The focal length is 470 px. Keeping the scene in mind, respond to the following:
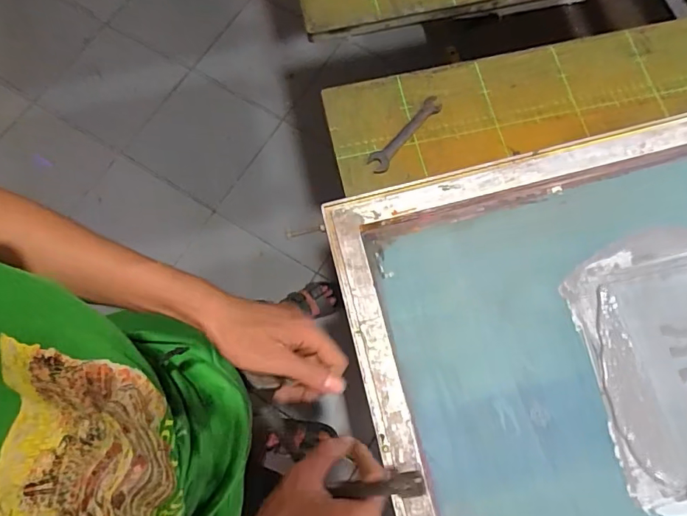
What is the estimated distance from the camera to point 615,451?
18.42 inches

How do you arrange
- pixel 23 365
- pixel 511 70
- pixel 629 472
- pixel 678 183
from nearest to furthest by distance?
pixel 23 365, pixel 629 472, pixel 678 183, pixel 511 70

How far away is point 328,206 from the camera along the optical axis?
1.739ft

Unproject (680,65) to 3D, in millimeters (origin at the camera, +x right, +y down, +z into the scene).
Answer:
(444, -254, 621)

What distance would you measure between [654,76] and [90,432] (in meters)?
0.73

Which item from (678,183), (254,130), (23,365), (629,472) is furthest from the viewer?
(254,130)

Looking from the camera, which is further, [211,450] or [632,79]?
[632,79]

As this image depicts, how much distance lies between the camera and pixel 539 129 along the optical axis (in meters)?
0.59

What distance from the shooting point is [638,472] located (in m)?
0.46

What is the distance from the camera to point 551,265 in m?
0.52

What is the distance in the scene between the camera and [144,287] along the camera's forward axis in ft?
1.29

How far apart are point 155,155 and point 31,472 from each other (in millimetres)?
1757

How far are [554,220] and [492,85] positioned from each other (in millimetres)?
200

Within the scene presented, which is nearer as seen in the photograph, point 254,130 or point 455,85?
point 455,85

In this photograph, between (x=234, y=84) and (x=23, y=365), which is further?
(x=234, y=84)

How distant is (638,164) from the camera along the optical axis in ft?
1.77

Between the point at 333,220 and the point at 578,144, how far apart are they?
29.2 centimetres

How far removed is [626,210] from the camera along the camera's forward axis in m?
0.53

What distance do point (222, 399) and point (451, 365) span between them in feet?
0.93

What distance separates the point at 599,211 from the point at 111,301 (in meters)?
0.51

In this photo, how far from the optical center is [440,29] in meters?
1.55

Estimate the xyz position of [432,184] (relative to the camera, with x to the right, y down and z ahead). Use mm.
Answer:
(99, -82, 528)

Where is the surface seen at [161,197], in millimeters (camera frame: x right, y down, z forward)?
(-647, -214, 1680)
